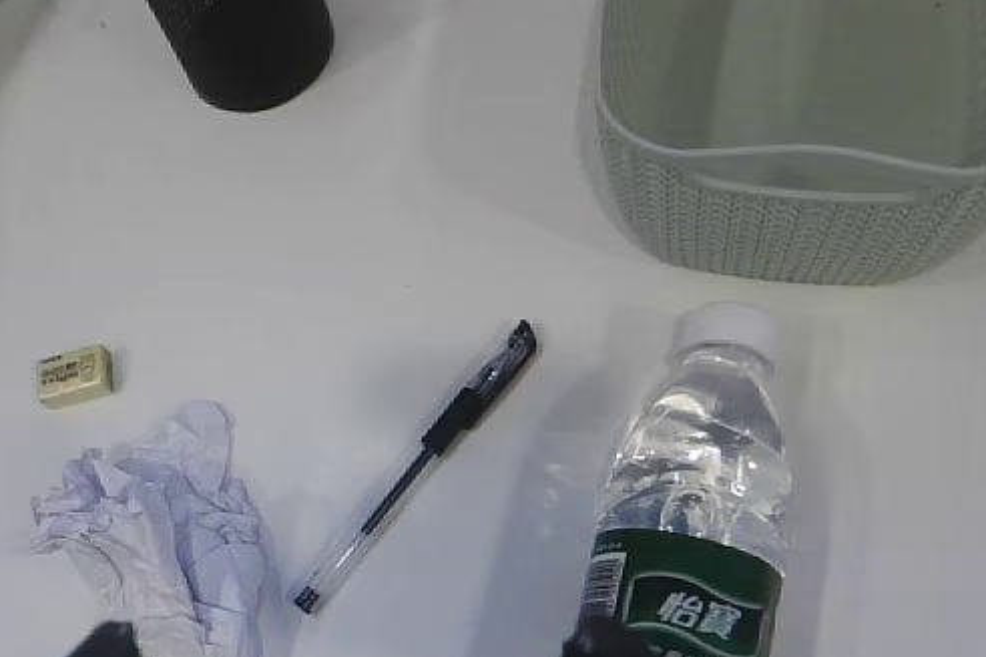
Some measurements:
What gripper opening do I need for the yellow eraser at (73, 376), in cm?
2.5
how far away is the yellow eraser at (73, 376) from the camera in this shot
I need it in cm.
45.1
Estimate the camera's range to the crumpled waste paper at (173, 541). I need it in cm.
36.3
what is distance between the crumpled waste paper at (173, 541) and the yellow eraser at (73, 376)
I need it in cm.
12.7
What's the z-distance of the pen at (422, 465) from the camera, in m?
0.401
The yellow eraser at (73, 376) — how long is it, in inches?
1.4
